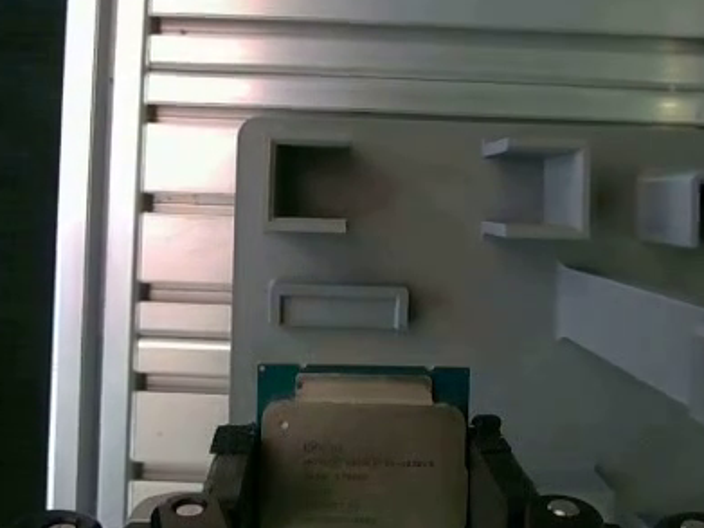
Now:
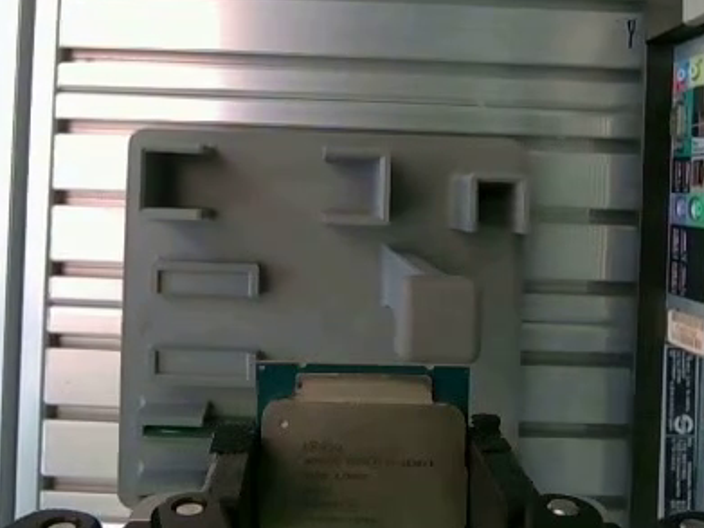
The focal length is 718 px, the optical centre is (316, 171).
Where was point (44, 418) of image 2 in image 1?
[130, 479]
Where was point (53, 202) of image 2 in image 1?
[141, 209]
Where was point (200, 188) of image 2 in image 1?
[325, 192]
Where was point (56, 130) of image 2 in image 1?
[145, 119]
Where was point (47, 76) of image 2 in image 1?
[133, 54]
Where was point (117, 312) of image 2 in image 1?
[221, 347]
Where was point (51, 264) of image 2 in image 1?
[138, 286]
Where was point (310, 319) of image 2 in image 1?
[467, 356]
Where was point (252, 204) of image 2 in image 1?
[395, 212]
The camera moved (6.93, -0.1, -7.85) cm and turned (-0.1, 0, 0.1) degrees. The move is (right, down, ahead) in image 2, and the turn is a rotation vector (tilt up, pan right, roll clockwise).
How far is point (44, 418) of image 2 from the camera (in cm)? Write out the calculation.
In image 1: (130, 479)
Lens distortion: small
Corrected for the turn = (130, 479) rotated by (0.1, 0, -0.1) degrees = (131, 478)
Disparity in x = 131 - 44 = 87 px
Pixels from centre = 131 - 316 = -185 px
Depth = (focal length * move right - pixels from centre * move ahead) / disparity = (718 * 6.93 - (-185) * (-7.85)) / 87 = (4975.74 - 1452.25) / 87 = 3523.49 / 87 = 40.5 cm
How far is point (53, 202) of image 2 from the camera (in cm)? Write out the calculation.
In image 1: (141, 209)
Lens distortion: small
Corrected for the turn = (141, 209) rotated by (0.1, 0, -0.1) degrees = (141, 208)
Disparity in x = 141 - 53 = 88 px
Pixels from centre = 141 - 316 = -175 px
Depth = (focal length * move right - pixels from centre * move ahead) / disparity = (718 * 6.93 - (-175) * (-7.85)) / 88 = (4975.74 - 1373.75) / 88 = 3601.99 / 88 = 40.9 cm
